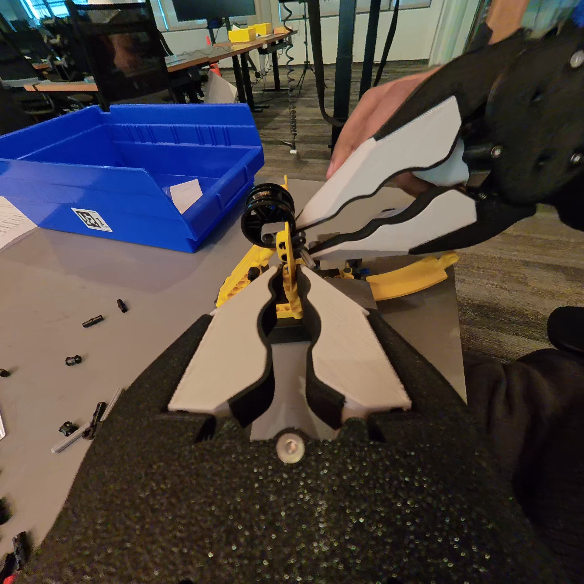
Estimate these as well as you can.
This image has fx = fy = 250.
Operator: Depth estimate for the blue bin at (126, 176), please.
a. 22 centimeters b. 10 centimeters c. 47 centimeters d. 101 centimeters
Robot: a. 22 centimeters
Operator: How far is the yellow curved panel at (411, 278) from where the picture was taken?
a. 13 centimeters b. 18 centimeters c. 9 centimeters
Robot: b. 18 centimeters
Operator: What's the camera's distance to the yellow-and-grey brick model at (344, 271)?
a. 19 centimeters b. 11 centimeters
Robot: a. 19 centimeters
